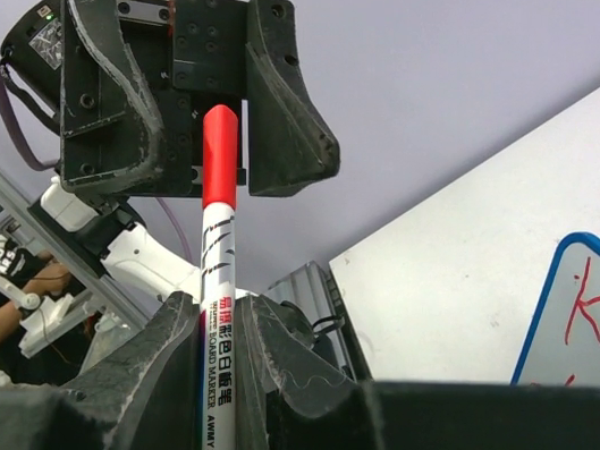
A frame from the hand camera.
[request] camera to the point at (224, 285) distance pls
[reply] 13.7 cm
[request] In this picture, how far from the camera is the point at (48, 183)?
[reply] 68.7 cm
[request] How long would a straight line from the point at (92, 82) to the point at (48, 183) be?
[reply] 55.6 cm
